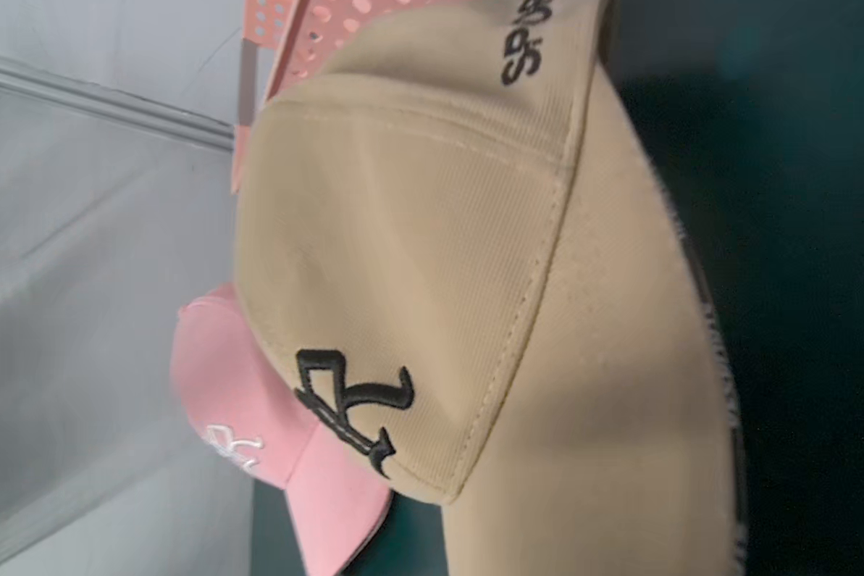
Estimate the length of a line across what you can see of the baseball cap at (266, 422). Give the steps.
Real span ≈ 19.1 cm
Edge pixels: (186, 306), (357, 553)
Span in the image = √((357 - 186)² + (553 - 306)²) = 300 px
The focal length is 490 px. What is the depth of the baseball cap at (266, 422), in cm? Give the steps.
Distance from the camera = focal length · real span / span in the image = 490 · 19.1 / 300 = 31.2 cm
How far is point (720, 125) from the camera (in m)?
0.140
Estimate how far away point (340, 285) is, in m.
0.153
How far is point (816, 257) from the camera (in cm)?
11.7
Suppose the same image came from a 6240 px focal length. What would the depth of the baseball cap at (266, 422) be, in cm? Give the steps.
Distance from the camera = focal length · real span / span in the image = 6240 · 19.1 / 300 = 397.3 cm
